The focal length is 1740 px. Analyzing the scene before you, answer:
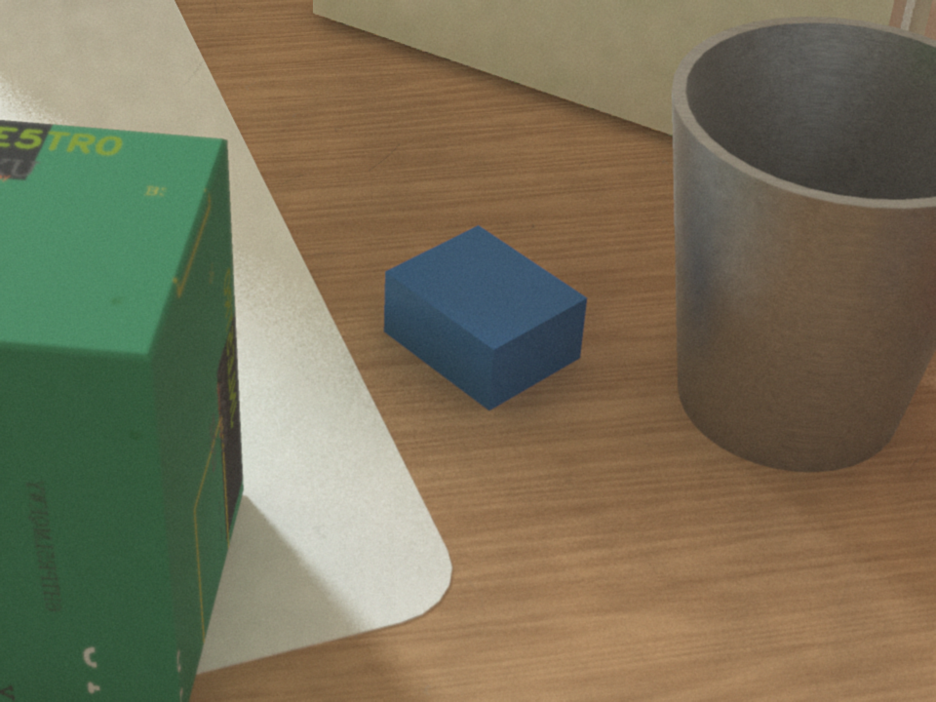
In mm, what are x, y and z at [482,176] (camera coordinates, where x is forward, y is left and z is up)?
(507, -4, 51)

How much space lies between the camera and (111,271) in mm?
305

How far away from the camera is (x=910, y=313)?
1.246 ft

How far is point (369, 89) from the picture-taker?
0.541m

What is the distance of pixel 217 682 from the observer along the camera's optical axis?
1.178ft

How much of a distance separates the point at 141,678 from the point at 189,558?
0.083ft

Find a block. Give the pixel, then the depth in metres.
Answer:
[484, 316], 0.425 metres

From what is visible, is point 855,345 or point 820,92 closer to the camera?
point 855,345

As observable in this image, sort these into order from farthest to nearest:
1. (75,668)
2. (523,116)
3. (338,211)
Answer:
(523,116) > (338,211) > (75,668)

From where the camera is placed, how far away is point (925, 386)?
44.3 centimetres

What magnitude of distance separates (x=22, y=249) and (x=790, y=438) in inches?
7.37

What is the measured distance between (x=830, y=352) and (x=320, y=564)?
4.80 inches

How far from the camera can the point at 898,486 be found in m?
0.414

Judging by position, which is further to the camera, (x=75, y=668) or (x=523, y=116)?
(x=523, y=116)

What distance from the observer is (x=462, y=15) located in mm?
540

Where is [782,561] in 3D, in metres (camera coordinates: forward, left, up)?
(0.393, -0.071, -0.047)

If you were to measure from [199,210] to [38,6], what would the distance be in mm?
279

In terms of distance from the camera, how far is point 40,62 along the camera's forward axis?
543mm
